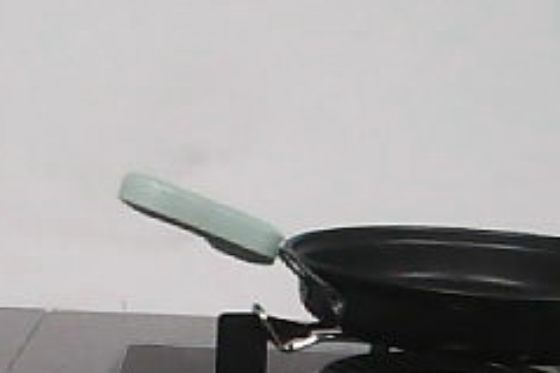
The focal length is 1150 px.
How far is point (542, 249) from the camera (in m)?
0.54
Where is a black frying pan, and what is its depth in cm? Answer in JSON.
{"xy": [420, 306], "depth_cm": 40.1}
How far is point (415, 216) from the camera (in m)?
0.73
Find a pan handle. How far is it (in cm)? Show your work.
Location: (242, 235)
Edge pixels: (119, 186), (280, 251)
Span in the image = sqrt((280 - 119)^2 + (251 - 186)^2) = 174 px
True span ≈ 6.2 cm
Distance = focal length * true span / span in the image = 1150 * 6.2 / 174 = 41.0 cm
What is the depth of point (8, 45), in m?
0.70
